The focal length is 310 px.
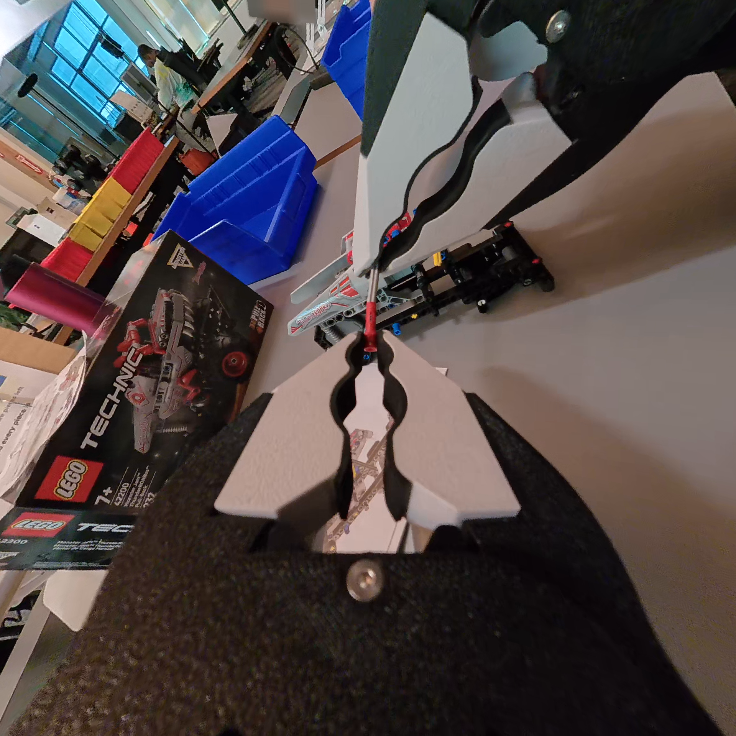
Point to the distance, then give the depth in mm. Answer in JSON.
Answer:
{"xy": [159, 71], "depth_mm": 3316}

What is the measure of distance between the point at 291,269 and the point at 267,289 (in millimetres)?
47

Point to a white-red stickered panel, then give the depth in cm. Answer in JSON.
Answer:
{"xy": [328, 311], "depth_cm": 22.9}

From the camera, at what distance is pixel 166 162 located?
1.794 metres

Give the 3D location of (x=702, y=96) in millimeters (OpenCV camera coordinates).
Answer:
(235, -191, 217)

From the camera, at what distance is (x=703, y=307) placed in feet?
0.546

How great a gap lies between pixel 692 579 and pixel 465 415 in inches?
5.44

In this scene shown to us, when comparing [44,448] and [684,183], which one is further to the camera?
[44,448]

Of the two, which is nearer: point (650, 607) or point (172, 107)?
point (650, 607)

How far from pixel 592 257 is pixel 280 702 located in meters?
0.266

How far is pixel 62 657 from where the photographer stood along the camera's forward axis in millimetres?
340

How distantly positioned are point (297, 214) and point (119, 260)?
1.720 metres

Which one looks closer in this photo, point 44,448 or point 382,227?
point 382,227

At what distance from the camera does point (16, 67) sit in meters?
4.837

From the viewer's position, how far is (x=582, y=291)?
0.674 feet

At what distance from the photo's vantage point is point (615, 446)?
0.162 m

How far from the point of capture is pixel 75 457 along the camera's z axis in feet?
0.777

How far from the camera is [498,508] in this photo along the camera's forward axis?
0.213ft

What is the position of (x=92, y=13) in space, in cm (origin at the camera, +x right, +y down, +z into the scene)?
(-439.5, -566.1, 492.7)
